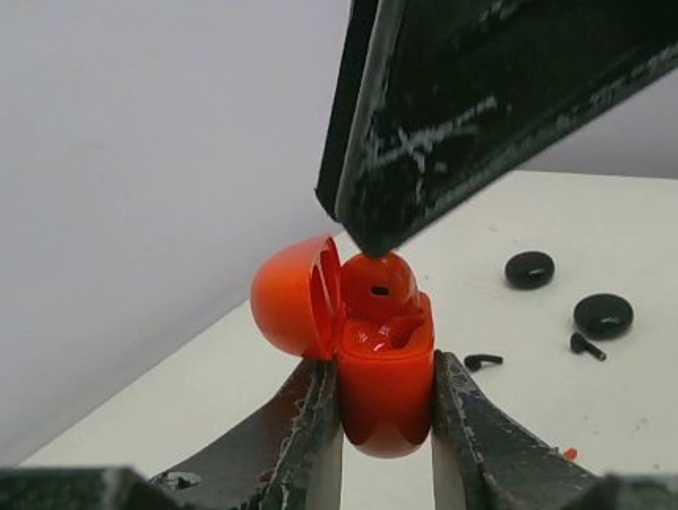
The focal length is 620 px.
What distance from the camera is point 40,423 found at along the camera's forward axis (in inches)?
24.22

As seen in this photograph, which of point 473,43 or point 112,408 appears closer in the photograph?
point 473,43

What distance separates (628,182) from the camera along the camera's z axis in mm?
744

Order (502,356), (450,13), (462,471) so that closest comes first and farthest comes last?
(462,471) → (450,13) → (502,356)

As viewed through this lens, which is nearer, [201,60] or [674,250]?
[674,250]

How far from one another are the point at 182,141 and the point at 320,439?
636 mm

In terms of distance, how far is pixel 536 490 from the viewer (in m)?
0.07

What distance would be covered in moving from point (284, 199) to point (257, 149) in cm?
7.4

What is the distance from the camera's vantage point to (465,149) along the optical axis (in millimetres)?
111

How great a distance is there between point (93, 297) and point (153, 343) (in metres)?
0.09

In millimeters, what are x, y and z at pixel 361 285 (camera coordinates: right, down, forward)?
(5, 7, 134)

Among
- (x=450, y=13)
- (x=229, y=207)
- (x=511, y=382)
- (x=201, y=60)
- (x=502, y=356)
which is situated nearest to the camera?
(x=450, y=13)

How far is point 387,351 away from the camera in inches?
4.91

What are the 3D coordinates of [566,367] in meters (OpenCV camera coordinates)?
(0.186, 0.091, 0.486)

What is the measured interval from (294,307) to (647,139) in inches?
30.25

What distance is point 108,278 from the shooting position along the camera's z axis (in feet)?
2.13

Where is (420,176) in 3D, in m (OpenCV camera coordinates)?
(0.015, -0.014, 0.112)

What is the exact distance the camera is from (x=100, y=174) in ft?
2.07

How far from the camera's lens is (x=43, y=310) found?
0.61 m

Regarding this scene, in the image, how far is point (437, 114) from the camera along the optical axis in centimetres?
11.0

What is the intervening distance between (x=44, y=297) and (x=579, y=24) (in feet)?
1.97

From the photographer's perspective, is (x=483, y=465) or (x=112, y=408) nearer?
(x=483, y=465)

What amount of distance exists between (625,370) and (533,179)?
412 mm
